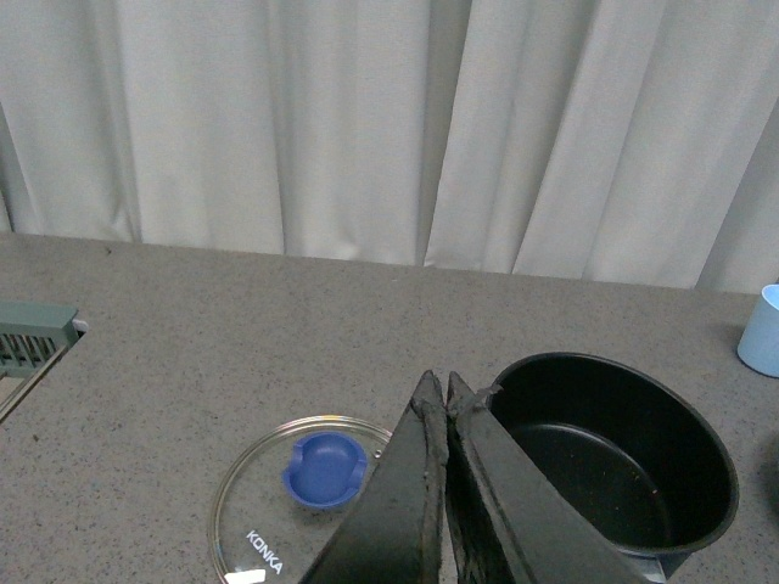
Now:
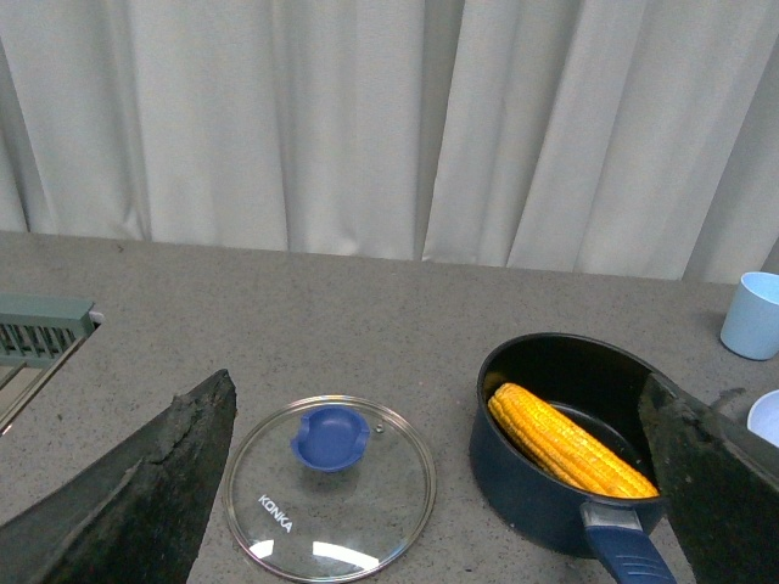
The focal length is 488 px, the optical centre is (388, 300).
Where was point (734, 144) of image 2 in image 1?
[755, 147]
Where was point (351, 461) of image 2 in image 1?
[346, 497]
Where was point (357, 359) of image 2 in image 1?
[355, 374]
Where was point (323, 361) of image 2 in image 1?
[319, 377]
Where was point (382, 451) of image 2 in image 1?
hidden
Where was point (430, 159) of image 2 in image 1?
[434, 161]
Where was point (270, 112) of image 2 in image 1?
[266, 109]
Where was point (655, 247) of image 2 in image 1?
[668, 255]
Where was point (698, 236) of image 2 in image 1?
[713, 243]
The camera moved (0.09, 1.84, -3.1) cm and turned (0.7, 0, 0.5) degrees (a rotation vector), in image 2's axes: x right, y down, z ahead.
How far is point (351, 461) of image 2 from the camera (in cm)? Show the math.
Match in image 1: (346, 497)
Lens distortion: small
With the camera's turn undone = (346, 497) rotated by (-0.7, 0, -0.5) degrees = (348, 504)
Disparity in y = 504 - 461 = 43 px
Pixels from centre = 504 - 300 = 204 px
Depth = (focal length · move down - pixels from centre · move ahead) / disparity = (488 · 1.84 - 204 · (-3.1)) / 43 = (897.92 - (-632.4)) / 43 = 1530.32 / 43 = 35.6 cm
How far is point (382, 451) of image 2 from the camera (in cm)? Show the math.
Match in image 1: hidden, so can't triangulate
Depth by eye ≈ 42.7 cm
